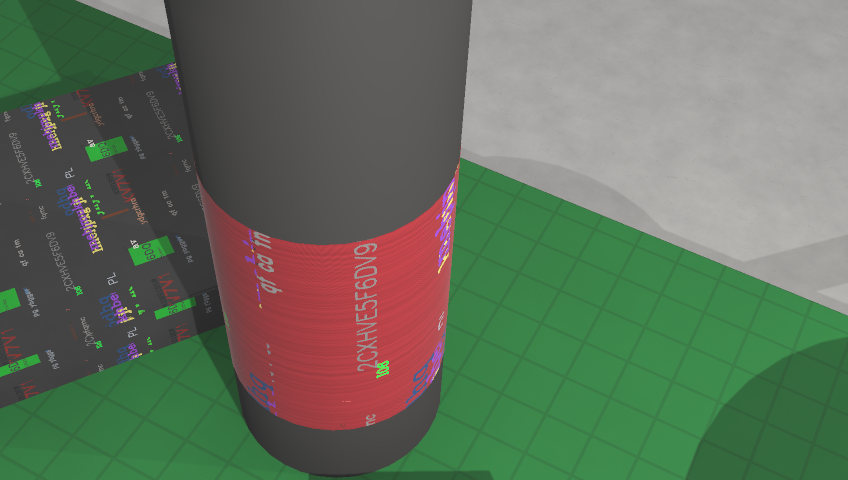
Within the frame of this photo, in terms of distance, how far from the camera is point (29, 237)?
0.502 meters

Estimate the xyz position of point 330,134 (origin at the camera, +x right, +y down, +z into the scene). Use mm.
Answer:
(-25, -29, 306)

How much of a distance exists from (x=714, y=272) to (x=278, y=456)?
0.737 feet

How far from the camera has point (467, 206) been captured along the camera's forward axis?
0.559m

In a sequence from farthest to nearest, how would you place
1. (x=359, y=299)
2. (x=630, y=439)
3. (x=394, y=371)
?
1. (x=630, y=439)
2. (x=394, y=371)
3. (x=359, y=299)

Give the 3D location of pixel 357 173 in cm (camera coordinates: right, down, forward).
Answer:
(-1.9, -1.9, 32.1)

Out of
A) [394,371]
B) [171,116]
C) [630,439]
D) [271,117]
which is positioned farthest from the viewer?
[171,116]

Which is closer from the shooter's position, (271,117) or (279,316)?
(271,117)

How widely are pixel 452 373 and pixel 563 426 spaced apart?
0.054m

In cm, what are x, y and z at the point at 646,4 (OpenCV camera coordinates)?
(41.1, -43.5, 207.5)

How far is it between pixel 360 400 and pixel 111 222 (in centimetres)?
16.3

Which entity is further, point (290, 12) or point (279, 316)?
point (279, 316)

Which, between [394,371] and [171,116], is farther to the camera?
[171,116]

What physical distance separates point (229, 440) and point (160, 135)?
0.519 ft

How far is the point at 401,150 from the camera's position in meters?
0.322

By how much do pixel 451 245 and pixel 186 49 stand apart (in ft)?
0.430

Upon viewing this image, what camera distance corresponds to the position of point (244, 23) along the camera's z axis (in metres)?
0.283

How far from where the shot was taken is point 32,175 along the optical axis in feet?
1.721

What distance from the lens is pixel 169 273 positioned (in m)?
0.491

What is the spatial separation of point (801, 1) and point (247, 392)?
1.891 m

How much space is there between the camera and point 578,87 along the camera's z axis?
1.932m

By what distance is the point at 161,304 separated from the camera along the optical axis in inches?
18.94

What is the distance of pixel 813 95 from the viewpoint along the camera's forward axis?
1.937 metres
